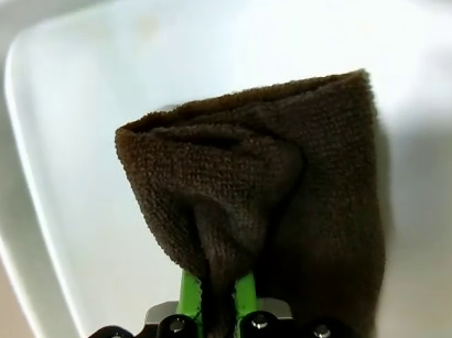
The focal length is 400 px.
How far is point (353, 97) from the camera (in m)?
0.11
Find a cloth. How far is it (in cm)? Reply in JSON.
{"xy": [280, 165], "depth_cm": 11.4}
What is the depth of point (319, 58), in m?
0.12
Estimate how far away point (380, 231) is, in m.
0.12
